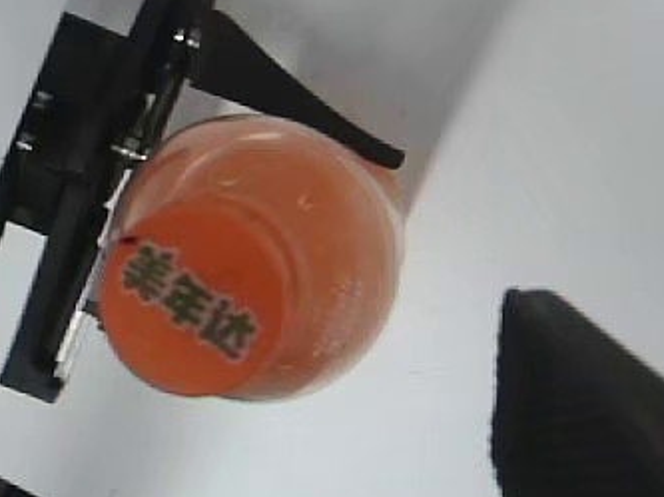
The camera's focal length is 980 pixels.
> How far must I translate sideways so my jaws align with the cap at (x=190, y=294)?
left: 0.7 cm
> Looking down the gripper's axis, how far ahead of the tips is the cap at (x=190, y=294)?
2.3 cm
